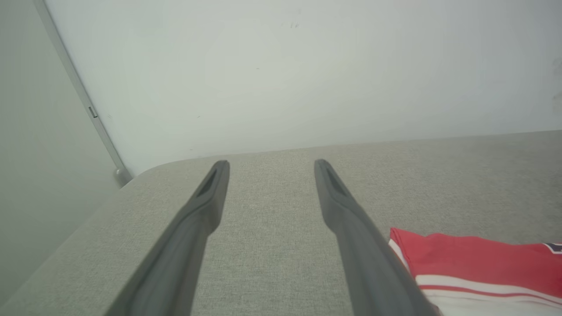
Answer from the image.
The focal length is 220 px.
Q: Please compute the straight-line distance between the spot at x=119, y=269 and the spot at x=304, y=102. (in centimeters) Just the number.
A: 54.1
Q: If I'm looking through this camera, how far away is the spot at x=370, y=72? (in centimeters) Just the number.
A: 57.7
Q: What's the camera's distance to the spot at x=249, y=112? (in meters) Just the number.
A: 0.658
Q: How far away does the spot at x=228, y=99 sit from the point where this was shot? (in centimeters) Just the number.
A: 64.2
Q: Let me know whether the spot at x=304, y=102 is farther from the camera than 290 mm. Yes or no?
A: Yes.
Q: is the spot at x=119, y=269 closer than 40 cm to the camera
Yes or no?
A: Yes.
